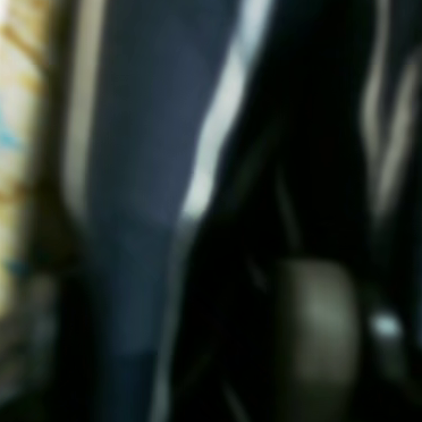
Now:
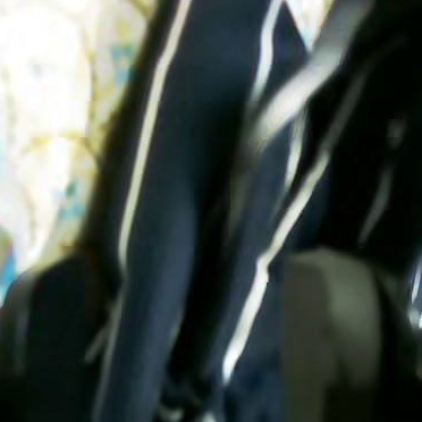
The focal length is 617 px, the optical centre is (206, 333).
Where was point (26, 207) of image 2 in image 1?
out of view
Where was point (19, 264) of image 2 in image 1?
out of view
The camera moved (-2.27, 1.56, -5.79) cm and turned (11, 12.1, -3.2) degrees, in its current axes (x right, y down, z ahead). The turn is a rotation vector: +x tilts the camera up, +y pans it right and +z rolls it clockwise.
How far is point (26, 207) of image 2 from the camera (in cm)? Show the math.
In image 1: out of view, so can't triangulate
Depth by eye ~ 14.4 cm
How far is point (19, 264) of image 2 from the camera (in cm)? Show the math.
In image 1: out of view, so can't triangulate
Depth by eye ~ 14.5 cm
